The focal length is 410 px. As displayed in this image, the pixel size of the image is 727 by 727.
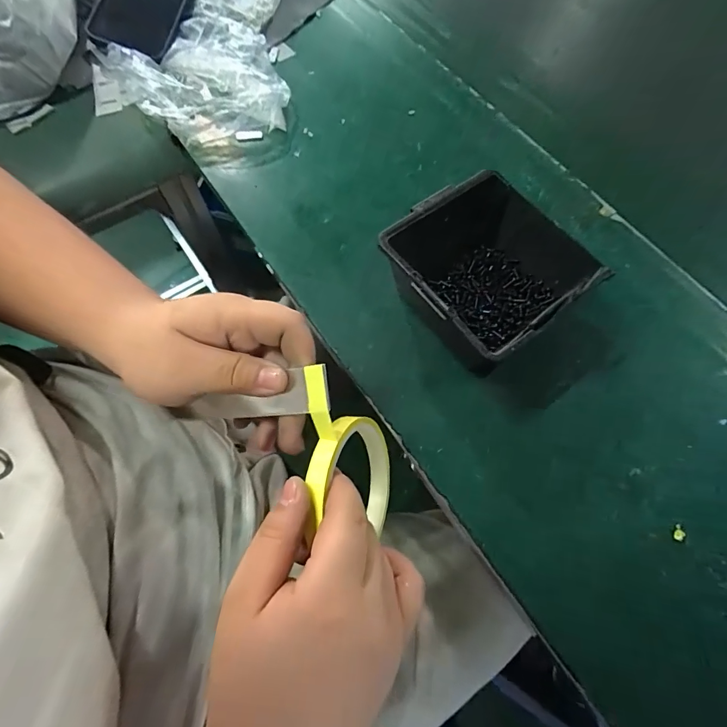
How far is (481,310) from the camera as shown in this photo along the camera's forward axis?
1.033 feet

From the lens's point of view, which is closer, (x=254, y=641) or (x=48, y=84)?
(x=254, y=641)

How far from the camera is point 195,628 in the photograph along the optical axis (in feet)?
0.888

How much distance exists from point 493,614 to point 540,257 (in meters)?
0.311

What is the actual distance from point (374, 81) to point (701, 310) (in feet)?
1.268

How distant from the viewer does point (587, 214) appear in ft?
1.226

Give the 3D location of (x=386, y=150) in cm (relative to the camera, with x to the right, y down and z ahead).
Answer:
(2.3, -20.9, 40.4)

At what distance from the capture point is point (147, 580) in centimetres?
25.7

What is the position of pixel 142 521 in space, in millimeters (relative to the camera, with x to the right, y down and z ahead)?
(-145, 104, 271)

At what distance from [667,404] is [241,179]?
15.94 inches

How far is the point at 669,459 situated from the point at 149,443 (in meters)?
0.372

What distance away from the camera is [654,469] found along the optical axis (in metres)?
0.286

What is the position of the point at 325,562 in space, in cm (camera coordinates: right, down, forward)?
(-1.6, 8.5, 17.5)

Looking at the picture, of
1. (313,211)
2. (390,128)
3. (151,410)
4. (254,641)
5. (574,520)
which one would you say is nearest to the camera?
(254,641)

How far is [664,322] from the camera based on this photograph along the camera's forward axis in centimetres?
33.3

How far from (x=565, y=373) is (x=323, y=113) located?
0.343m

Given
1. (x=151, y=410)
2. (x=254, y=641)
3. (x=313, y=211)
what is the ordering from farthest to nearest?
(x=313, y=211) > (x=151, y=410) > (x=254, y=641)

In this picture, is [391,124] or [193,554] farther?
[391,124]

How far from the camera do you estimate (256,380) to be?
22.1 cm

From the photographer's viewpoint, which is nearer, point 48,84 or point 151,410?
point 151,410

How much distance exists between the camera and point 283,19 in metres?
0.473

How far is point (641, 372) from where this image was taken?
31.8cm
